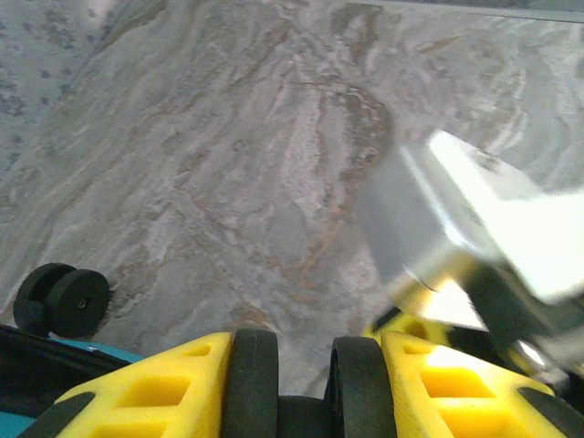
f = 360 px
How far do you reckon the spot at pixel [19, 208] is from the black wheel at [64, 301]?
7.3 in
depth of the black wheel at [64, 301]
11.0 in
Depth estimate for the spot at pixel [227, 47], please.
17.5 in
